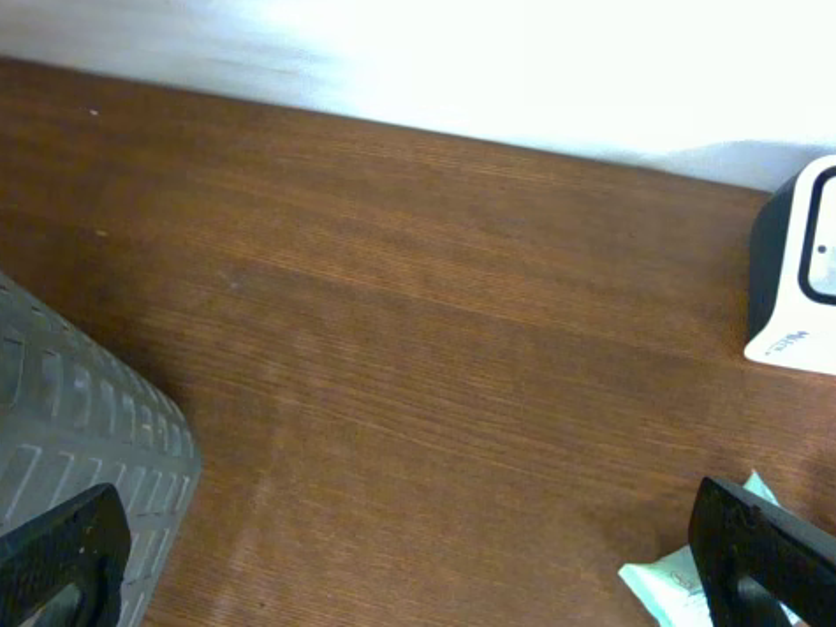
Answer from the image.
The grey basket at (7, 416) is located 0.16 meters from the end effector's fingertips.
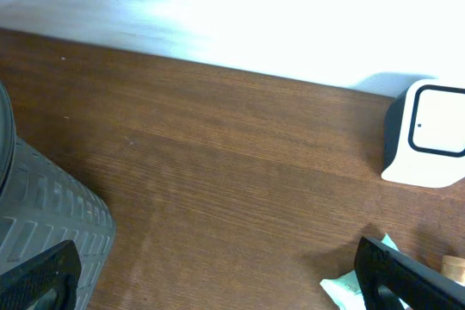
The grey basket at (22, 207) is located 0.16 meters from the end effector's fingertips.
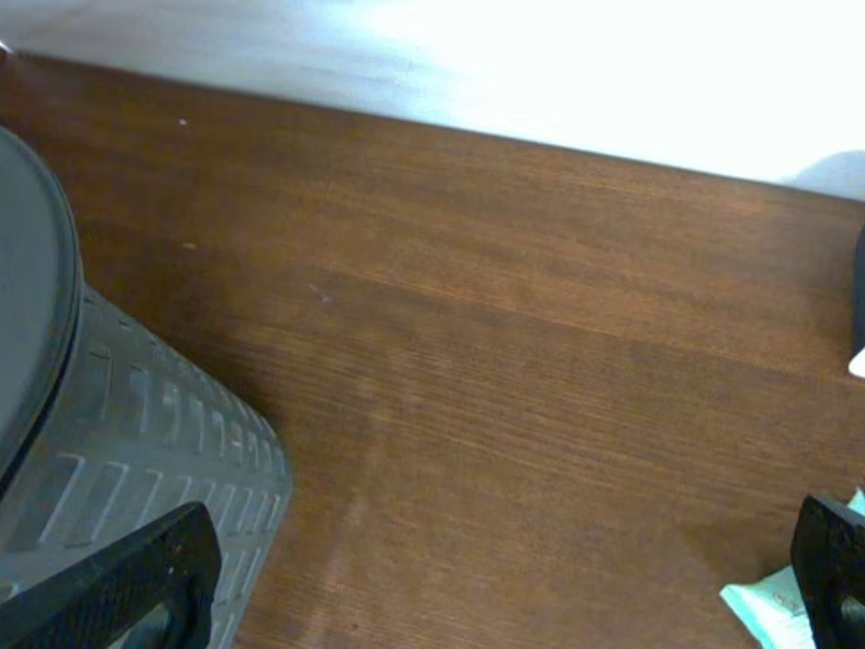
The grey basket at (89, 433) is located 0.16 meters from the end effector's fingertips.
